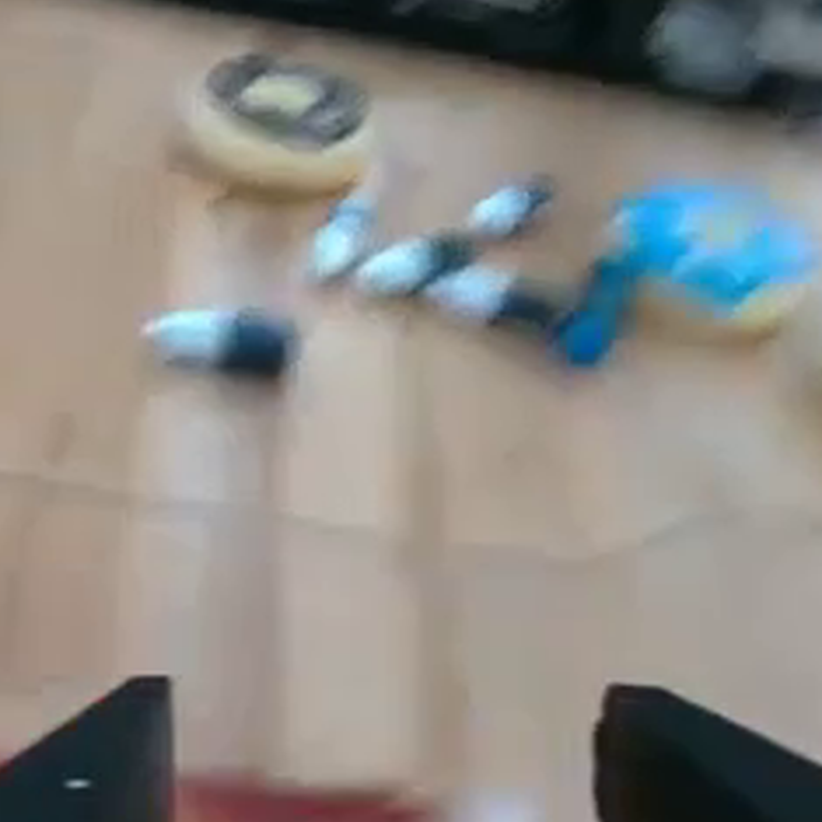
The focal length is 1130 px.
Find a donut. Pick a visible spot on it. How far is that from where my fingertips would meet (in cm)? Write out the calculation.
Where the fingertips would meet: at (382, 721), depth ≈ 10.9 cm
Donut: at (278, 120), depth ≈ 47.2 cm
Ahead = object depth − fingertip depth = 47.2 − 10.9 = 36.3 cm
Right of the fingertips ≈ -0.8 cm
Down from the fingertips ≈ -18.9 cm
Total distance = √(ahead² + right² + down²) = √(36.3² + (-0.8)² + (-18.9)²) = 40.9 cm
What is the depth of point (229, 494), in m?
0.341
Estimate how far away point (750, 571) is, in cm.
36.2
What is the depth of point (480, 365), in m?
0.416
